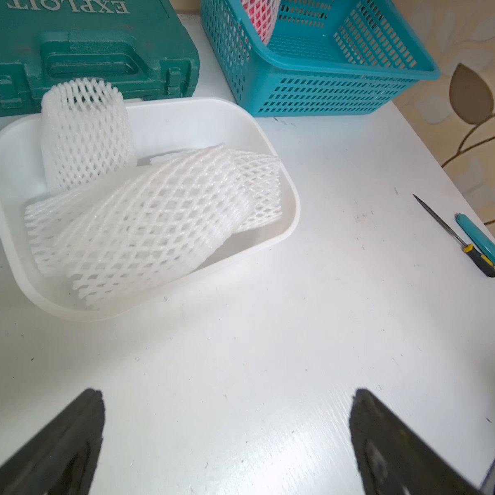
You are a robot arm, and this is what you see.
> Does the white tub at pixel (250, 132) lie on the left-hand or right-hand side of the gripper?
right
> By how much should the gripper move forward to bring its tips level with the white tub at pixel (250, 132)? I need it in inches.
10.0
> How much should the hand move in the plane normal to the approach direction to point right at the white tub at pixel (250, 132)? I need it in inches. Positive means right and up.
(0.9, 2.2)
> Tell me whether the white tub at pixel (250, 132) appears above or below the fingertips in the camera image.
above
